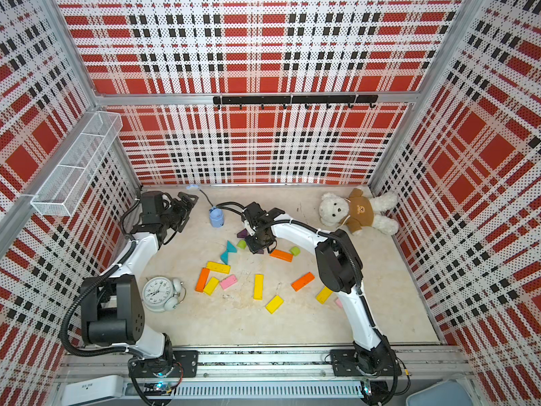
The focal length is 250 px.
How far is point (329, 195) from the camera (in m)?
1.099
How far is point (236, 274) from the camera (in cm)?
93.8
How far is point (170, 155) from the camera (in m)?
1.145
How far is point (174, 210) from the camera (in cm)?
79.5
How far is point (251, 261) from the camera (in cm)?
97.6
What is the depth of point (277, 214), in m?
0.748
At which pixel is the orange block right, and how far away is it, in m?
(299, 283), 0.908 m
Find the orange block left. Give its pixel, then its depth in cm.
(204, 274), 93.5 cm
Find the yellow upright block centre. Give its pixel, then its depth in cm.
(259, 294), 88.2 cm
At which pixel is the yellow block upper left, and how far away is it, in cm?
(222, 268), 94.2 cm
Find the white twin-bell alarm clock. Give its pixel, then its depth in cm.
(162, 295), 84.7 cm
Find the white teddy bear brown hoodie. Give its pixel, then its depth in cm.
(335, 210), 102.9 cm
